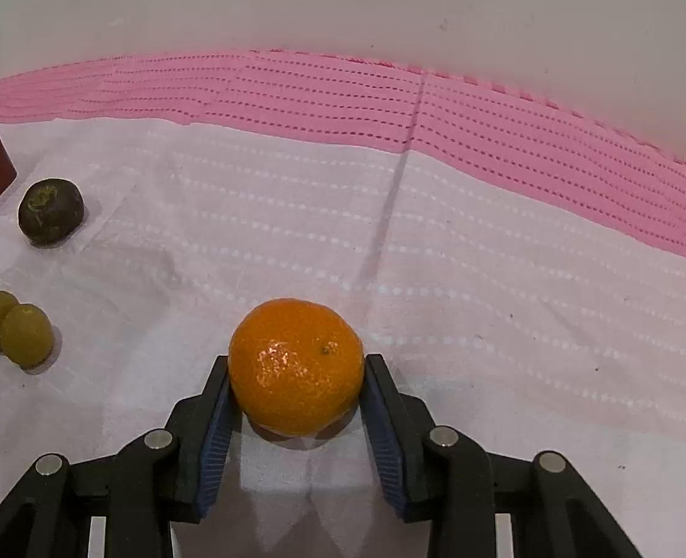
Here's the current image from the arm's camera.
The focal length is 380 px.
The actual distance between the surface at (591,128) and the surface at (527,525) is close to 0.324 m.
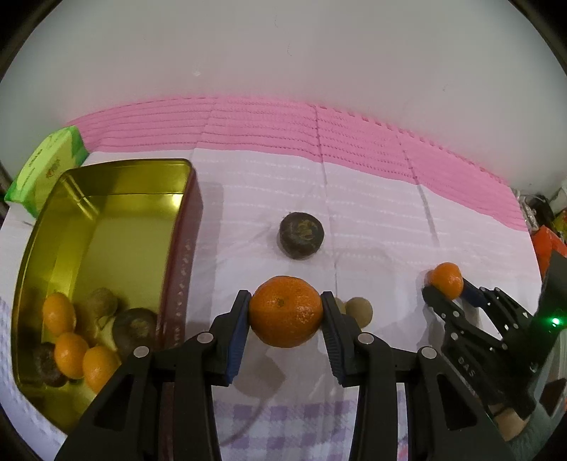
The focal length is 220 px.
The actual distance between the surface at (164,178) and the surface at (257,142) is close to 0.126 m.
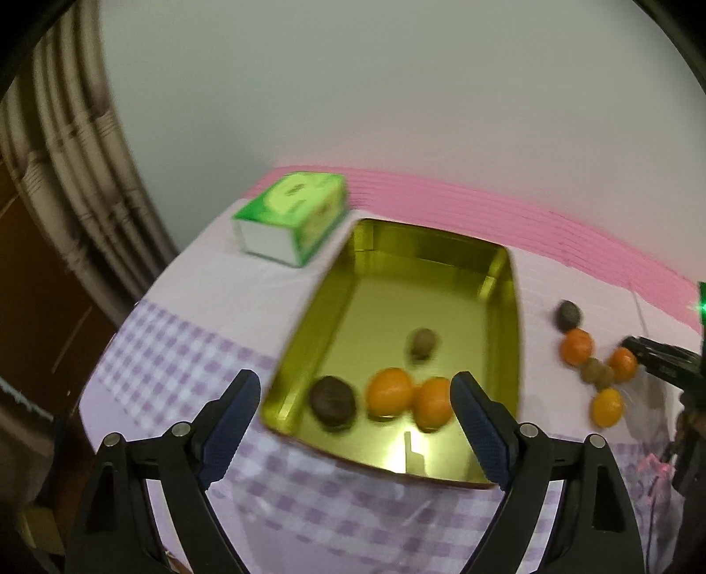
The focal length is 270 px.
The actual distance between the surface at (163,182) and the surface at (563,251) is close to 1.085 m.
